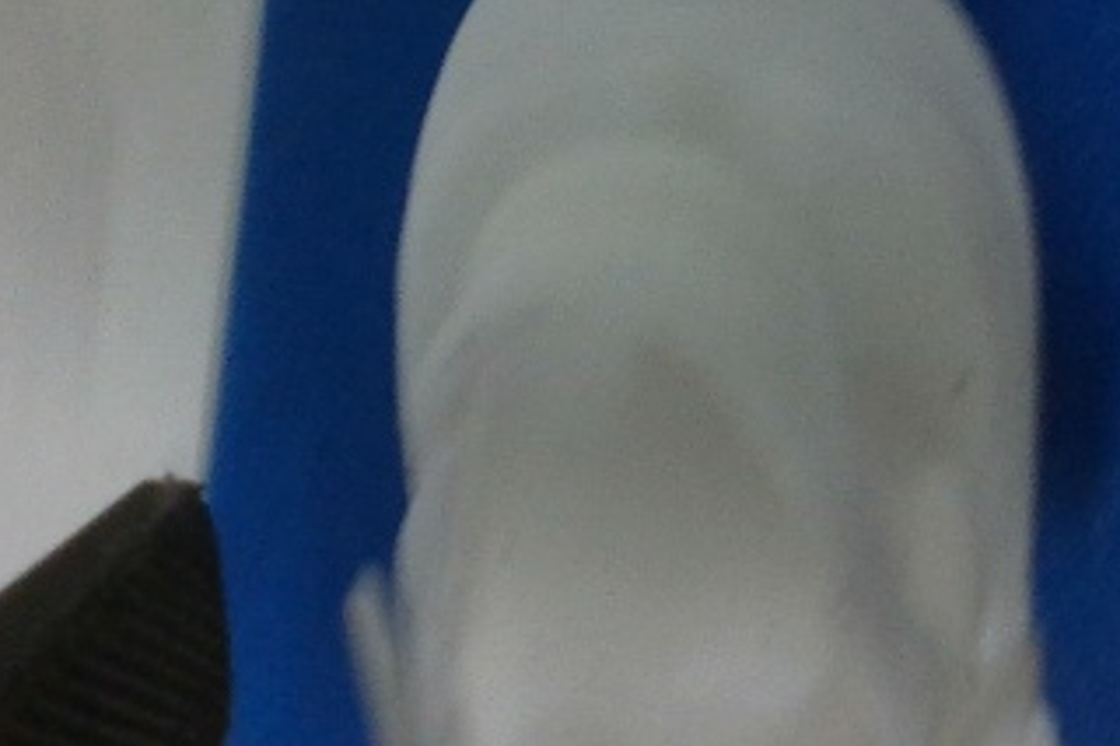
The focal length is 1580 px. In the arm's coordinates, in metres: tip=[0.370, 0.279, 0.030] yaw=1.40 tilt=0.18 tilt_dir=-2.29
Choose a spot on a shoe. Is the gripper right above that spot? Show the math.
Shoe: pixel (708, 281)
Where the gripper would land: (680, 645)
Error right in the picture: about 0.000 m
Error up in the picture: about 0.027 m
Picture right, in the arm's axes = (cos(yaw), sin(yaw)) = (cos(1.40), sin(1.40)) = (0.170, 0.985)
Picture up, in the arm's axes = (-sin(yaw), cos(yaw)) = (-0.985, 0.170)
Move = error right * picture right + error up * picture up = 0.000 * (0.170, 0.985) + 0.027 * (-0.985, 0.170) = (-0.027, 0.005) m
Target = tip + move = (0.370, 0.279) + (-0.027, 0.005) = (0.343, 0.284) m
Length of the move = sqrt((-0.027)^2 + 0.005^2) = 0.027 m
Lined up (within 0.02 m)? 0.027 >= 0.02, so no
